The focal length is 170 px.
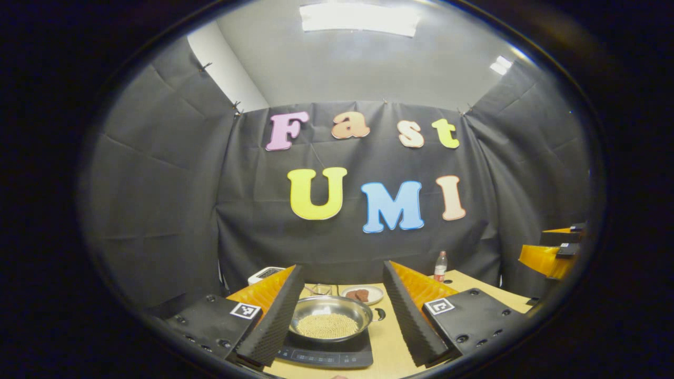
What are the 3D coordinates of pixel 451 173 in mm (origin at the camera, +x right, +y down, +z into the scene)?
(837, -151, 1018)

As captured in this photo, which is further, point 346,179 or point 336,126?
point 336,126

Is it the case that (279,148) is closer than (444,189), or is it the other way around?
(444,189)

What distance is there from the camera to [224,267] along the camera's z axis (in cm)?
85.4

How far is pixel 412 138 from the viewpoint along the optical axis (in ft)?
3.647

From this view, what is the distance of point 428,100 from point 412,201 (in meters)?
2.541

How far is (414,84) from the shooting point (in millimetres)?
2007

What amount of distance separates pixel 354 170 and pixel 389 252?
2.043 feet

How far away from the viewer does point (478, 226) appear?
87.7 centimetres

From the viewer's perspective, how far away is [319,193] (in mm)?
1026

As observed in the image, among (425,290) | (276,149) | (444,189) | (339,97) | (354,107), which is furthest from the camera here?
(339,97)

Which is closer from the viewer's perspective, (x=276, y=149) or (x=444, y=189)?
(x=444, y=189)

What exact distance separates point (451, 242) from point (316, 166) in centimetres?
107.5

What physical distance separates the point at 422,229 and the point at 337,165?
2.381 ft

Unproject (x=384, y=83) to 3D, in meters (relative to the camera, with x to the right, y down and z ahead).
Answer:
(0.787, -2.013, 2.120)

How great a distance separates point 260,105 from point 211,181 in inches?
91.72

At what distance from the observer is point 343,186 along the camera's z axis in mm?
1030

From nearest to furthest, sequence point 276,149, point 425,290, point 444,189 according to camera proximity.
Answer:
point 425,290 → point 444,189 → point 276,149

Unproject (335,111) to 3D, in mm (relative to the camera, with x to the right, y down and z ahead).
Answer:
(-6, -747, 1226)

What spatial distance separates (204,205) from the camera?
797 millimetres

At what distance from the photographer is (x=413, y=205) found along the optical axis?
0.986 meters

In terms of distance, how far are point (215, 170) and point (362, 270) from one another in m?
1.225

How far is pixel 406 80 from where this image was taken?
6.435 feet
